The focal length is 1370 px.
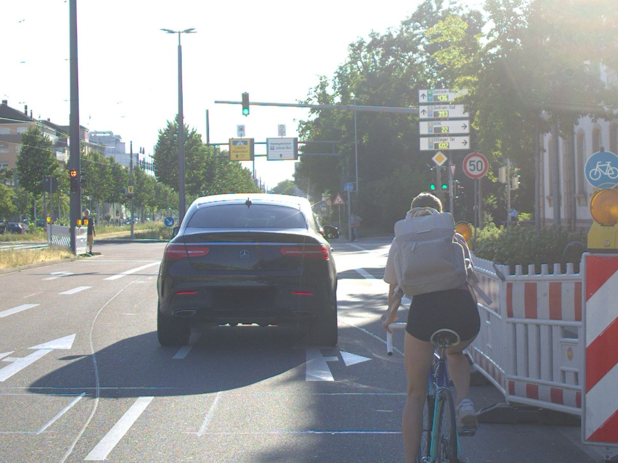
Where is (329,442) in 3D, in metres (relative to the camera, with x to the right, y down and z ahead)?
(0.13, 1.39, 9.11)

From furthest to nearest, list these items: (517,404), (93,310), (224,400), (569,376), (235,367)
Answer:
1. (93,310)
2. (235,367)
3. (224,400)
4. (517,404)
5. (569,376)

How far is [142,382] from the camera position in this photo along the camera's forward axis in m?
12.4

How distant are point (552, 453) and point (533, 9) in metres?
21.8

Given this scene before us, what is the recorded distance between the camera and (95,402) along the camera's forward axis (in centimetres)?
1114

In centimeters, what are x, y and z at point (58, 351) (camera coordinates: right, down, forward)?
(-277, 131, 1515)

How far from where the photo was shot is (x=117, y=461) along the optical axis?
8.42m

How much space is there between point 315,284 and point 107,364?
229 cm

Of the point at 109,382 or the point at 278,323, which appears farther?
the point at 278,323

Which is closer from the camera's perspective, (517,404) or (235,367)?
(517,404)

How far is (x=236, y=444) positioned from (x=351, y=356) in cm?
569

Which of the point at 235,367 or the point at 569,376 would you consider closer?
the point at 569,376

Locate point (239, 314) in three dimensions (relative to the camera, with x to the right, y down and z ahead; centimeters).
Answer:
(-72, 85, 1425)

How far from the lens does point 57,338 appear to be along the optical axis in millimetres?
16664

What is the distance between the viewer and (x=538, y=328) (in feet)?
31.2

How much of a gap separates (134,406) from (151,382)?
1.57 m

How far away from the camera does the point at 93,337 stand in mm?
16871

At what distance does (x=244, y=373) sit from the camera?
13147mm

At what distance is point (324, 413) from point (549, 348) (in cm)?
197

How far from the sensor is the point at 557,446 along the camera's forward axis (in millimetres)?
9063

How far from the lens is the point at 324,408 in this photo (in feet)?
35.1

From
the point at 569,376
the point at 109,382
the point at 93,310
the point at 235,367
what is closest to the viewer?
the point at 569,376

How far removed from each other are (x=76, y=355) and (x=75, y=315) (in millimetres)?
5715
